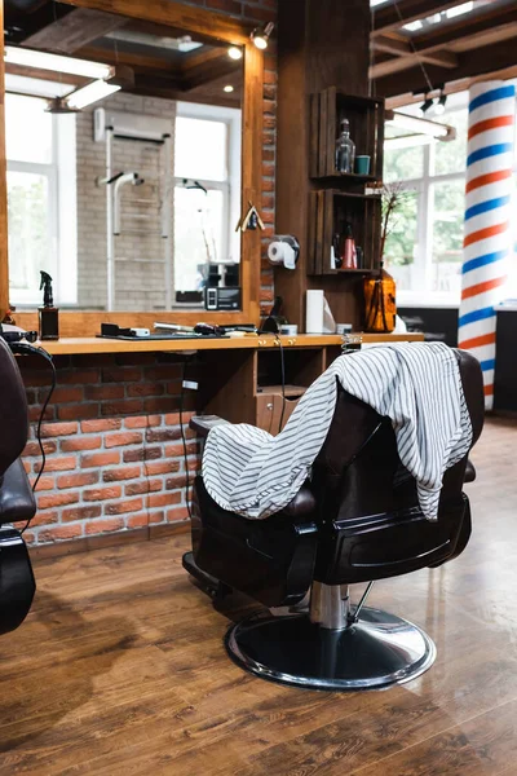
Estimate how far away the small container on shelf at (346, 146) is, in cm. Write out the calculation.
Edges: (345, 118), (345, 174)
Real size ≈ 27.1 cm
Apparent size = 174 − 118 = 56 px
Focal length ≈ 800 px
Depth = focal length × real size ÷ apparent size = 800 × 27.1 ÷ 56 = 387.1 cm
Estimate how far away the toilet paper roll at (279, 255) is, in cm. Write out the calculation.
Edges: (285, 241), (285, 268)
Real size ≈ 12.8 cm
Apparent size = 268 − 241 = 27 px
Depth = focal length × real size ÷ apparent size = 800 × 12.8 ÷ 27 = 379.3 cm
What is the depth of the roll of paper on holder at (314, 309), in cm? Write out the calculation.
Edges: (315, 289), (314, 334)
Real size ≈ 21.7 cm
Apparent size = √((315 − 314)² + (334 − 289)²) = 45 px
Depth = focal length × real size ÷ apparent size = 800 × 21.7 ÷ 45 = 385.8 cm
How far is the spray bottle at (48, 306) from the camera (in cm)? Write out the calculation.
Edges: (48, 273), (48, 340)
Real size ≈ 25.9 cm
Apparent size = 340 − 273 = 67 px
Depth = focal length × real size ÷ apparent size = 800 × 25.9 ÷ 67 = 309.3 cm
